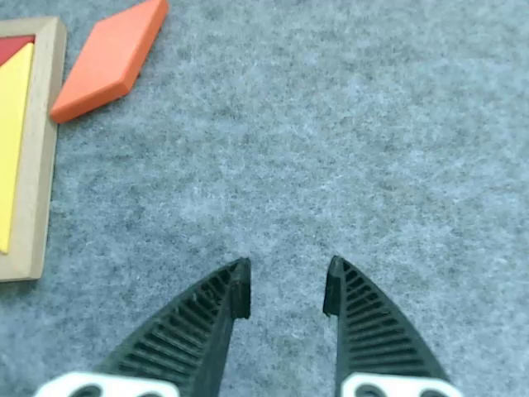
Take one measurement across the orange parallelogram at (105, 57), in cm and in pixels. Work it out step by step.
Physical span ≈ 2.8 cm
Opposite edges: (83, 46), (138, 74)
Span in the image = √((138 − 83)² + (74 − 46)²) = 62 px
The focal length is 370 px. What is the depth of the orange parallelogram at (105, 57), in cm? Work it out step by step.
Depth = focal length × physical span ÷ span in the image = 370 × 2.8 ÷ 62 = 16.7 cm
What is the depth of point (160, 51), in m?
0.175
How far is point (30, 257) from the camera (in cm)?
14.4
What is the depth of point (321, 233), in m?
0.149
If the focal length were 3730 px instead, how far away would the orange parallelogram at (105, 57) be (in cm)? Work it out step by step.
Depth = focal length × physical span ÷ span in the image = 3730 × 2.8 ÷ 62 = 168.5 cm
